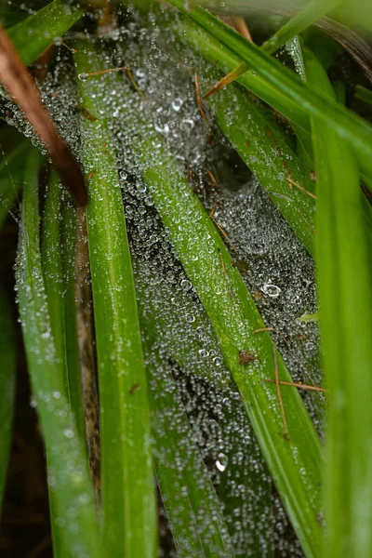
- Length of the straight line joining the curved grass blade at pixel [238, 339] and the spot at pixel [365, 474]?
(A) 0.106 metres (B) 0.055 metres
- B
- How far does the curved grass blade at pixel [238, 339] lie from the point of view of this shot?
(A) 0.318 metres (B) 0.157 metres
- B
- Checking: how far is the brown twig at pixel [86, 352] from the brown pine needle on leaf at pixel [280, 393]?
(A) 0.009 metres (B) 0.018 metres (C) 0.070 metres (D) 0.036 metres
- C
- Which one's nearer, the brown twig at pixel [86, 352] or the brown pine needle on leaf at pixel [280, 393]?
(A) the brown pine needle on leaf (B) the brown twig
- A
- Tell which is farther away: the spot at pixel [179, 457] or the spot at pixel [365, 474].
(A) the spot at pixel [179, 457] (B) the spot at pixel [365, 474]
- A
- 0.3 metres: is the spot at pixel [290, 301] farther than that from the camera?
(A) No (B) Yes
- A
